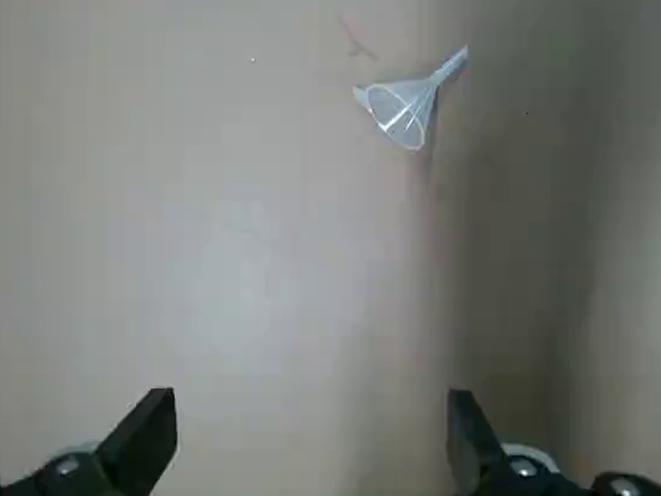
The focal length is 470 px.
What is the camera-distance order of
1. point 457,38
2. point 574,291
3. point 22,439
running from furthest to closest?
point 22,439 → point 574,291 → point 457,38

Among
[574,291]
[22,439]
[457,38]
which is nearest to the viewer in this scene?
[457,38]

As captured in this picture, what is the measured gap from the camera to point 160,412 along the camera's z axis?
0.132 metres

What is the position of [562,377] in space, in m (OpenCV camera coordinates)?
(0.309, 0.172, 0.608)

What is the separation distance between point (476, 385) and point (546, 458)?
14.1 centimetres

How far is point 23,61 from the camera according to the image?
1.861ft

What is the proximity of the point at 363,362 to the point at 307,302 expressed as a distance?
111mm

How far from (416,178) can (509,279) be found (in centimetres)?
17.6

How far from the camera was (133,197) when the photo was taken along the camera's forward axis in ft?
1.944

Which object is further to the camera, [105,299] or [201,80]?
[105,299]

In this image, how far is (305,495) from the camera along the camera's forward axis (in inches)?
26.10

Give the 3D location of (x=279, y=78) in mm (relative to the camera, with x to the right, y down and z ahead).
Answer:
(-61, -203, 555)

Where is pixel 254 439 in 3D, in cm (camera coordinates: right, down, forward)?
(-10.7, 26.8, 64.9)

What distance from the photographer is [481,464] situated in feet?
0.345

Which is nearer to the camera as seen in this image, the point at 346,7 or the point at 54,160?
the point at 346,7

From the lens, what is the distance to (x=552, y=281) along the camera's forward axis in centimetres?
58.4

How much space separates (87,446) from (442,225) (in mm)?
585

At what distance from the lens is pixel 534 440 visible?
24.73 inches

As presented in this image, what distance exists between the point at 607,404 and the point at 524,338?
0.152m

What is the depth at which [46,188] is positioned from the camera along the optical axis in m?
0.596

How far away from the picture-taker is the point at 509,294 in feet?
1.937

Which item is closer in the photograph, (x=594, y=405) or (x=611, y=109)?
(x=611, y=109)

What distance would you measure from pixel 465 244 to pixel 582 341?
20.5 cm
